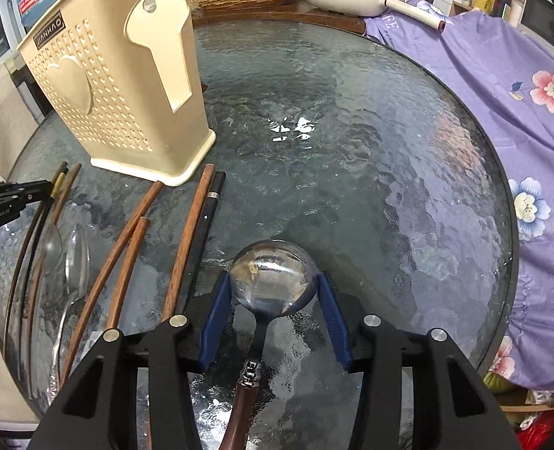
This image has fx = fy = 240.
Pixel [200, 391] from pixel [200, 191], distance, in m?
0.127
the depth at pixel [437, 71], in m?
0.403
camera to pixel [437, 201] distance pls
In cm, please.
15.9
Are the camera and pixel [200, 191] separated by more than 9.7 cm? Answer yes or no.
yes
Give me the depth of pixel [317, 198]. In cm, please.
16.0
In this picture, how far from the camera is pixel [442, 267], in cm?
13.4
